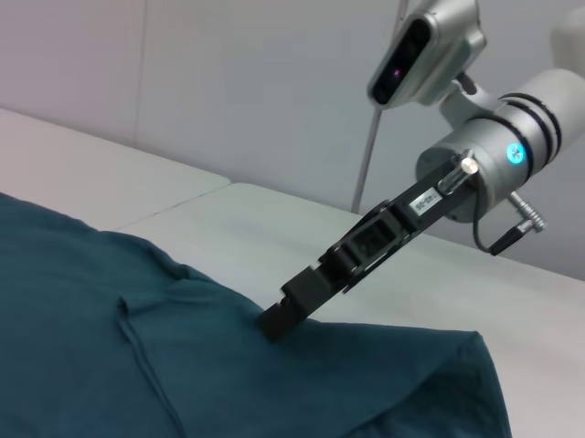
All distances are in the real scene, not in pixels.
The vector from pixel x=553, y=380 to pixel x=72, y=251 has a length of 43.3 cm.
The distance between the lens and pixel x=476, y=194 is 41.0 cm.
The vector from pixel x=476, y=194 to the shirt @ x=138, y=366 has a length of 26.7 cm.
The shirt @ x=138, y=366 is at a depth of 37.4 cm.
